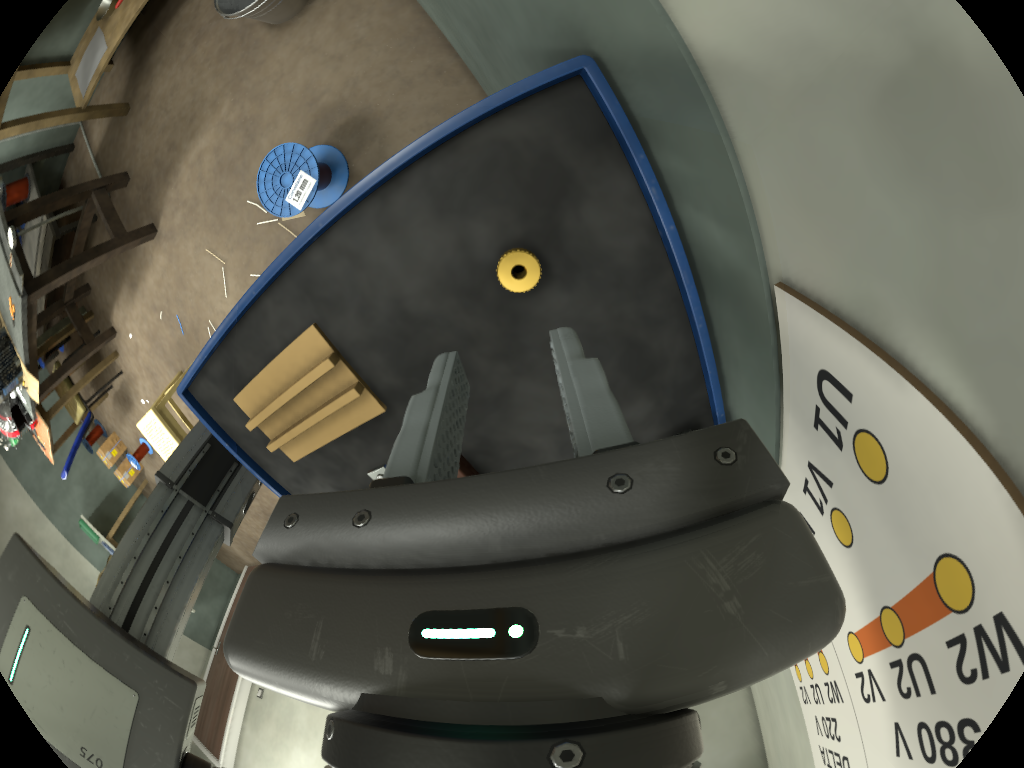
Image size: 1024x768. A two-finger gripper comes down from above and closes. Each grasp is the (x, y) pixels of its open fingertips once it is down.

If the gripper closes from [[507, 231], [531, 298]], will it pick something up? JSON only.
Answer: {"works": true}

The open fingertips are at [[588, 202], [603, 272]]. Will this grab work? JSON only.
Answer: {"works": false, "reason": "misses"}

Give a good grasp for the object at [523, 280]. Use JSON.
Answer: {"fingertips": [[481, 271], [555, 264]]}

